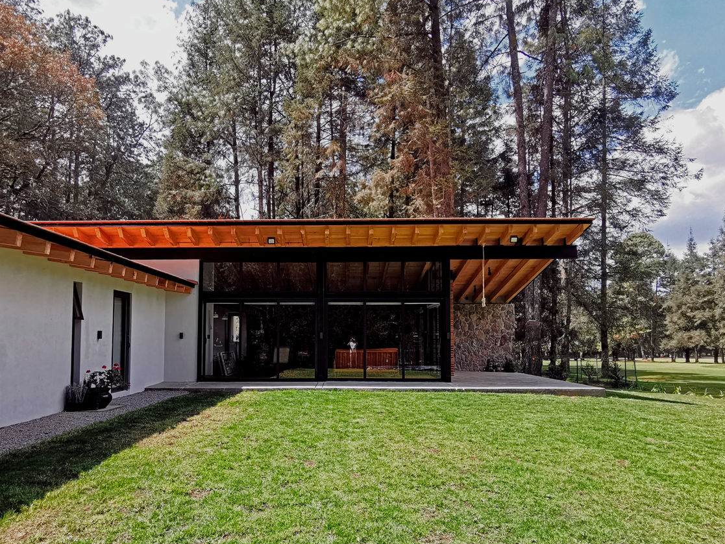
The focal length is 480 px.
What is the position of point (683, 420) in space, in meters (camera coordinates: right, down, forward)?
(5.12, 2.38, 8.00)

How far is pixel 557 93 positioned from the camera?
1829 cm

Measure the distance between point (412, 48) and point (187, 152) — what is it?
11.3 meters

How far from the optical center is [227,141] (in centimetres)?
2138

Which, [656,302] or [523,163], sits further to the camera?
[656,302]

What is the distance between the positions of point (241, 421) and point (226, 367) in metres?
6.00

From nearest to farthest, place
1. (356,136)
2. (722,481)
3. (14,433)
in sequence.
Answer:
(722,481) → (14,433) → (356,136)

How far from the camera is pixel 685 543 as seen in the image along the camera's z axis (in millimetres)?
3456

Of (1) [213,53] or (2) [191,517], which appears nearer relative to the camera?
(2) [191,517]

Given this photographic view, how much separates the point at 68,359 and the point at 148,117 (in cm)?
1990

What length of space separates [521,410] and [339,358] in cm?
528

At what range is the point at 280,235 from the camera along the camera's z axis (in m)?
11.1

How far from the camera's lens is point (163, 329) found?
1183 centimetres

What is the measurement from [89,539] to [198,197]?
62.5 ft

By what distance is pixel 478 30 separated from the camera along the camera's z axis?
688 inches

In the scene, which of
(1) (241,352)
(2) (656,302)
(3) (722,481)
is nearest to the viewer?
(3) (722,481)

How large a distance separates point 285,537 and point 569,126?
20460 mm

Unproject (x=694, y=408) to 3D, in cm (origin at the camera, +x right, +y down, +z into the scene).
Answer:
(627, 259, 948)

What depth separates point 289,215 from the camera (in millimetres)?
20713

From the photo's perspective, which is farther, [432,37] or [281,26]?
[281,26]

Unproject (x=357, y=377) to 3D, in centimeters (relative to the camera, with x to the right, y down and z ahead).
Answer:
(-14, 266, 1219)

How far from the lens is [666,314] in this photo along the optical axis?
152ft

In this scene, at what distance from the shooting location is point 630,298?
2660 centimetres
